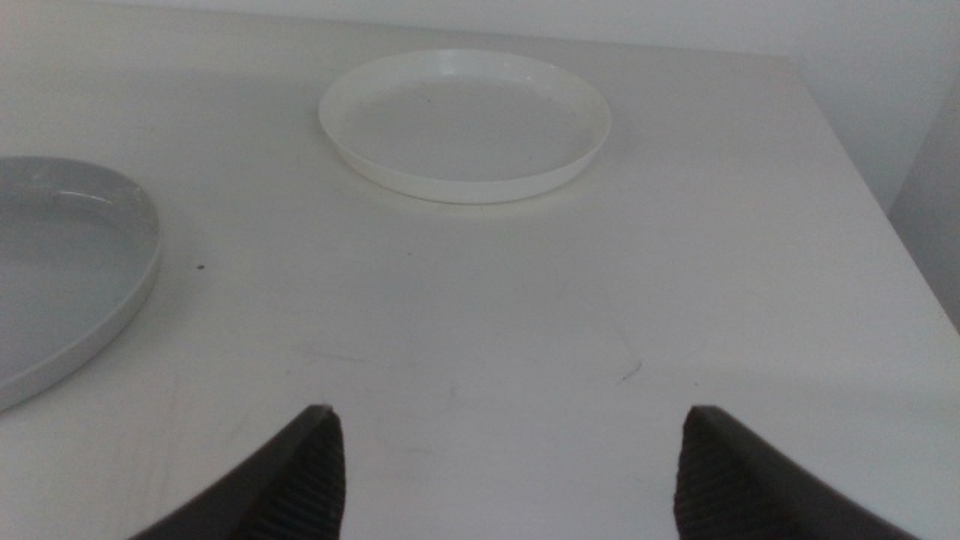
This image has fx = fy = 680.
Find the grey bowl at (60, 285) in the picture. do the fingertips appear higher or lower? lower
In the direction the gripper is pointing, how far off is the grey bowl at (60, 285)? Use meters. 0.200 m
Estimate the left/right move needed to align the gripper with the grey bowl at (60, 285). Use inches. left by 8.1 in
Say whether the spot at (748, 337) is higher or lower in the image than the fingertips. higher
